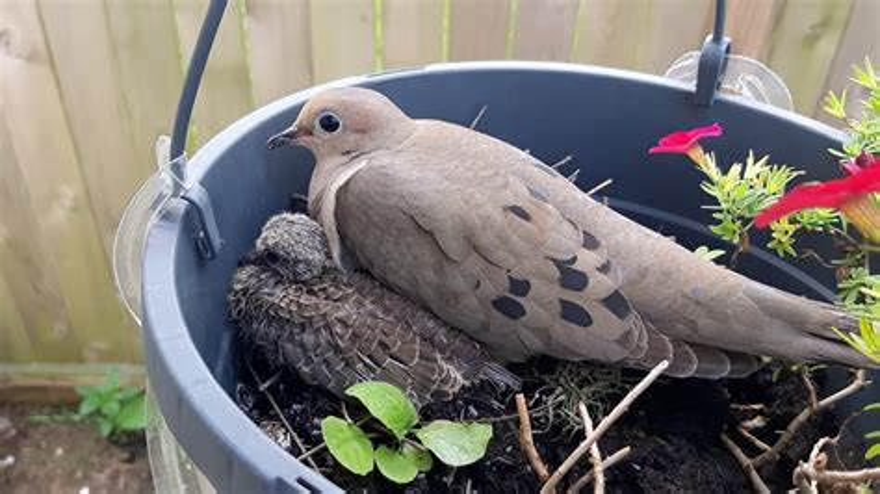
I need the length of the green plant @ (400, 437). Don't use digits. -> six centimetres
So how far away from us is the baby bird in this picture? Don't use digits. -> fifty-one centimetres
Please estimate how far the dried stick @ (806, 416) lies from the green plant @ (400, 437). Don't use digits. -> fifteen centimetres
